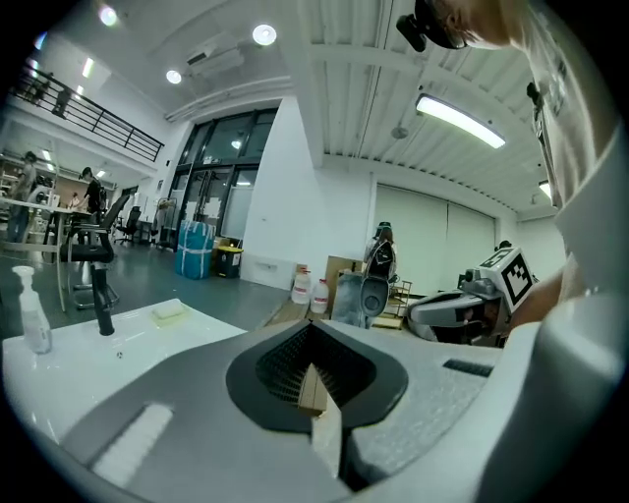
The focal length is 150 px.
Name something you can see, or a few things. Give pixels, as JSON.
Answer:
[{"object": "soap", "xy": [168, 310]}]

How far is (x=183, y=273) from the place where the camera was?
1.998 metres

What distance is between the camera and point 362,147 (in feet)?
7.398

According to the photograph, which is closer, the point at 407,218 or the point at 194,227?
the point at 194,227

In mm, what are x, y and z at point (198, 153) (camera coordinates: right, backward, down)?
(-3602, -3568, -2995)

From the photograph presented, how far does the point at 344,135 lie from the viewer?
2.043 metres

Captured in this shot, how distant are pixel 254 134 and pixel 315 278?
4.260 metres

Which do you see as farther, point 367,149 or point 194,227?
point 367,149

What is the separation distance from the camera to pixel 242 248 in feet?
9.690

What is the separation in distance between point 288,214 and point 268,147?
1693mm

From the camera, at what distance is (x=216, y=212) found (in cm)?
345.9

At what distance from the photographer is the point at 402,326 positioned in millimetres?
2136

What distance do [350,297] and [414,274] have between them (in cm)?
163.0

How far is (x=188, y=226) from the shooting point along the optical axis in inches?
77.76

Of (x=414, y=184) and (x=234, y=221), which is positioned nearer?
(x=414, y=184)

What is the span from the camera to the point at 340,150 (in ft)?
8.230

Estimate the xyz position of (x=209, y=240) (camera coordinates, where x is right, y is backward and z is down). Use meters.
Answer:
(-1.703, -2.213, -0.125)

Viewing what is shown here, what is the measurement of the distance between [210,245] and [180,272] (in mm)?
719
